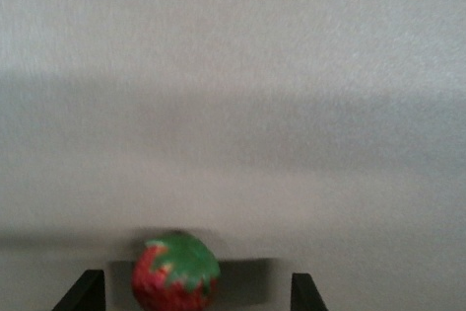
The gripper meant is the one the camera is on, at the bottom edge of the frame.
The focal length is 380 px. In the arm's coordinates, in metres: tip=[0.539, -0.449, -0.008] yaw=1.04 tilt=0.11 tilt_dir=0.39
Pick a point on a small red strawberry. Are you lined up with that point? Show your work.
Small red strawberry: pixel (175, 272)
Where the gripper would land: (197, 299)
Gap right in the picture ≈ -0.007 m
Gap up in the picture ≈ 0.025 m
Picture right, in the arm's axes = (cos(yaw), sin(yaw)) = (cos(1.04), sin(1.04)) = (0.506, 0.862)
Picture up, in the arm's axes = (-sin(yaw), cos(yaw)) = (-0.862, 0.506)
Move = gap right × picture right + gap up × picture up = -0.007 × (0.506, 0.862) + 0.025 × (-0.862, 0.506) = (-0.025, 0.007) m
Goal = tip + move = (0.539, -0.449) + (-0.025, 0.007) = (0.514, -0.442) m
Distance to move = √((-0.025)² + 0.007²) = 0.026 m
Lined up (within 0.02 m)? 0.026 ≥ 0.02, so no
